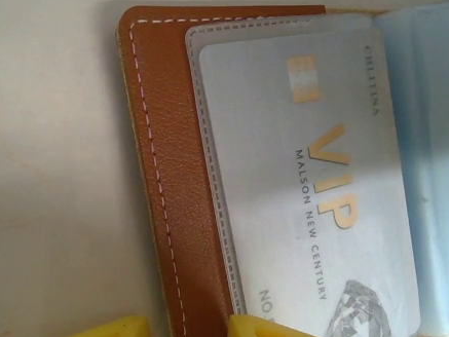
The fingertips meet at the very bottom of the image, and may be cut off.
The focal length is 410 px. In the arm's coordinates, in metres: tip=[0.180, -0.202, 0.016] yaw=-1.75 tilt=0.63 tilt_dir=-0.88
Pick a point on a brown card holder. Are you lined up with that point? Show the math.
Brown card holder: at (152, 31)
Where the gripper would land, going straight down: (186, 334)
Error right in the picture ≈ -0.009 m
Error up in the picture ≈ 0.067 m
Picture right, in the arm's axes = (cos(yaw), sin(yaw)) = (cos(-1.75), sin(-1.75)) = (-0.178, -0.984)
Picture up, in the arm's axes = (-sin(yaw), cos(yaw)) = (0.984, -0.178)
Move = error right · picture right + error up · picture up = -0.009 · (-0.178, -0.984) + 0.067 · (0.984, -0.178) = (0.068, -0.003) m
Goal = tip + move = (0.180, -0.202) + (0.068, -0.003) = (0.248, -0.205) m
Length of the move = √(0.068² + (-0.003)²) = 0.068 m
Lined up (within 0.02 m)? 0.068 ≥ 0.02, so no
